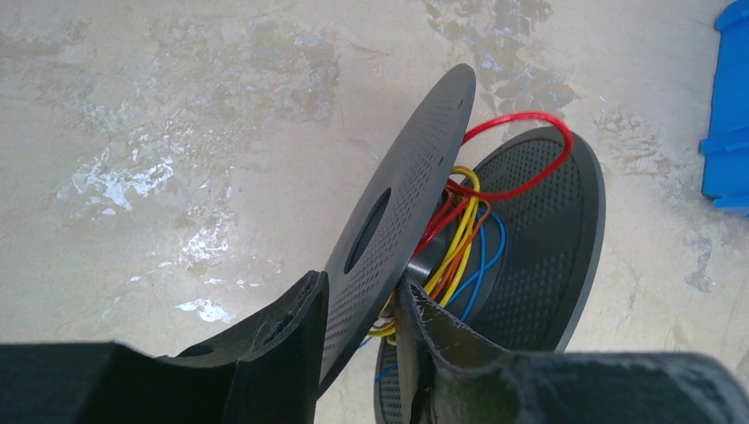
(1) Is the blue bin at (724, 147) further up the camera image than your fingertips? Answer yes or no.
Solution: Yes
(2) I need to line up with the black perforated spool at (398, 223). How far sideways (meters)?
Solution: 0.014 meters to the right
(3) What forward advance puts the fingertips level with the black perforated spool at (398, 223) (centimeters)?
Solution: 0.8 centimeters
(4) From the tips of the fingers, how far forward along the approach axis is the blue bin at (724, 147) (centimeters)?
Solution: 20.9 centimeters
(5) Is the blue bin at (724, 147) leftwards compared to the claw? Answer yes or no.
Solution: No
